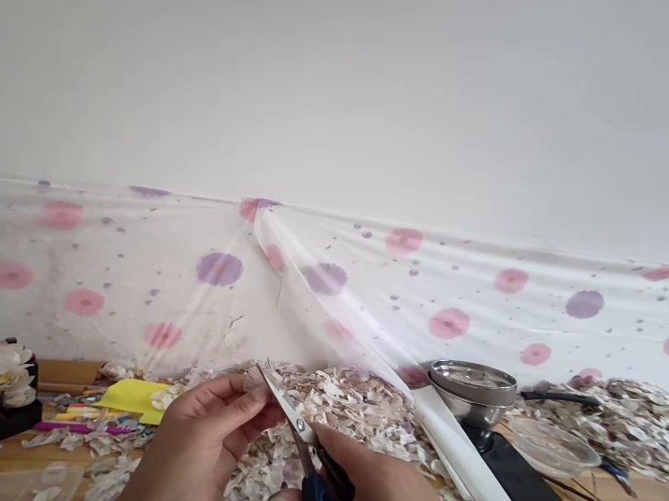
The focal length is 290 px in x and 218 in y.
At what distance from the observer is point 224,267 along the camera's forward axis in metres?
0.565

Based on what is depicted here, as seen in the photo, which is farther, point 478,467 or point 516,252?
point 516,252

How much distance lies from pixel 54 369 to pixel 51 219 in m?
0.406

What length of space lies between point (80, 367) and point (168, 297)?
266 millimetres

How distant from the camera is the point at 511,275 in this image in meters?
0.731

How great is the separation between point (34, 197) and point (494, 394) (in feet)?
3.279

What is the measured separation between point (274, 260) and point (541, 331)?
68.3 centimetres

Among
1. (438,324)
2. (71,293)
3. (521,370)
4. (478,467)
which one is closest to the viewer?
(478,467)

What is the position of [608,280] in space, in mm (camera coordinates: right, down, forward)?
(627, 101, 799)

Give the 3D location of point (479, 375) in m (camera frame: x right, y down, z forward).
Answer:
(0.308, 0.363, 0.668)

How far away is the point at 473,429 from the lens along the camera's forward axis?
0.601 metres

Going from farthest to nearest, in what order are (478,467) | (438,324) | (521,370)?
(521,370)
(438,324)
(478,467)

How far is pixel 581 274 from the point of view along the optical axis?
2.586 ft

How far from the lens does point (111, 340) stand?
0.534 m

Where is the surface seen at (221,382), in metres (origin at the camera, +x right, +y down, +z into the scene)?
(-0.087, 0.135, 0.203)

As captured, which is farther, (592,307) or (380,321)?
(592,307)

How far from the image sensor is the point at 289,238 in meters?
0.589

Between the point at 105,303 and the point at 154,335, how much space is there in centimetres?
13.3

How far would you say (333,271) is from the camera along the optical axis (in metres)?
0.619

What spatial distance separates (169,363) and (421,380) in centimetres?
57.3

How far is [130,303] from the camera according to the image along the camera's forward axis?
533mm

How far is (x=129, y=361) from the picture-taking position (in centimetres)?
54.3
